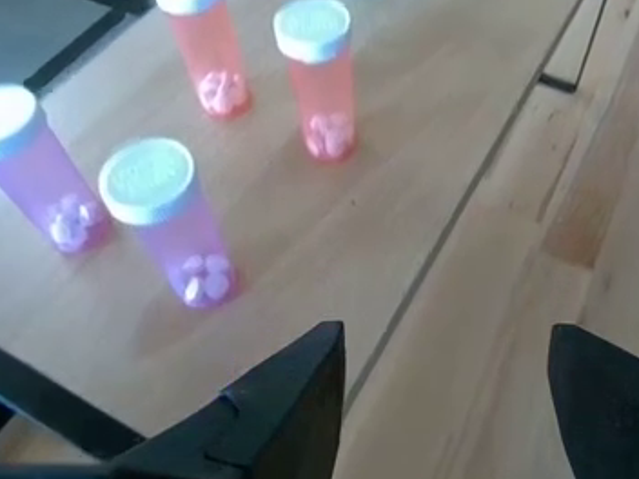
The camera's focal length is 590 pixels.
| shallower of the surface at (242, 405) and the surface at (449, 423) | surface at (242, 405) |
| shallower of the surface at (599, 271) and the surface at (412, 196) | surface at (412, 196) |
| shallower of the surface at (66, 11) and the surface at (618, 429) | surface at (618, 429) |
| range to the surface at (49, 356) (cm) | 21.4 |
